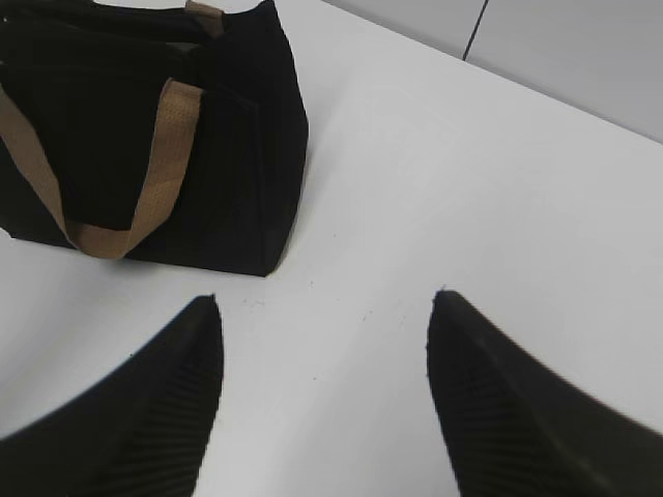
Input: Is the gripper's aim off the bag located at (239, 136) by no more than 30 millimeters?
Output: Nope
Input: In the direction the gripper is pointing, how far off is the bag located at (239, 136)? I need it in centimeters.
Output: 24.4
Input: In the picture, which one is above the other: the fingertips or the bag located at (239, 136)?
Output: The bag located at (239, 136)
